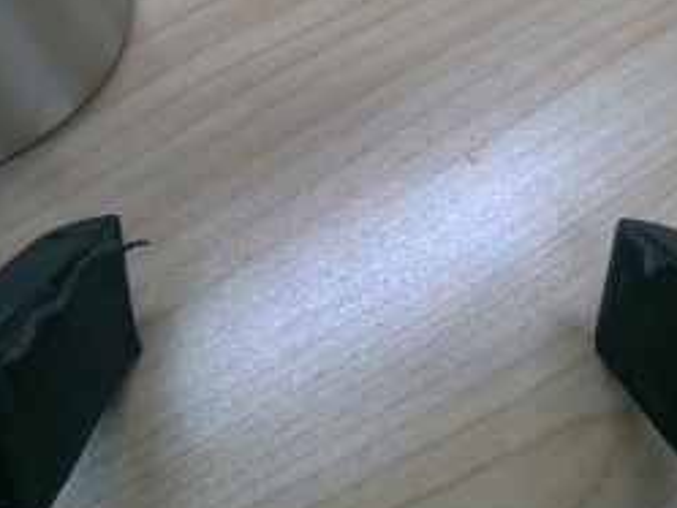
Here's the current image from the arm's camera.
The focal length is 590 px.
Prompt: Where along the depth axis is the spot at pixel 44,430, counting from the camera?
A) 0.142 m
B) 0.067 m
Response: B

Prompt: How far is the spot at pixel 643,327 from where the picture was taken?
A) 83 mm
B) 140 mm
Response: A

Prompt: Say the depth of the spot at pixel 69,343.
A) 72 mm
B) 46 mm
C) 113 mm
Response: A

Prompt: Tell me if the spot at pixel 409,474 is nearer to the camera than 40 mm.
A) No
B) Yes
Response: A

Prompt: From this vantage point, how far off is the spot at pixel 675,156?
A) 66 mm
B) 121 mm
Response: B

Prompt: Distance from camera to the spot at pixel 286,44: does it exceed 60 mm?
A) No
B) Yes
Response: B

